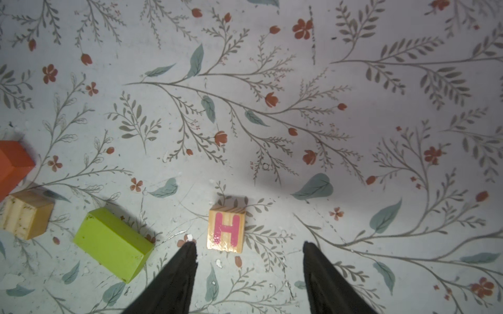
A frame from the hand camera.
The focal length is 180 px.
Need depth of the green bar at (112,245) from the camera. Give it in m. 0.148 meters
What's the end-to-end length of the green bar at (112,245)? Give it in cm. 6.3 centimeters
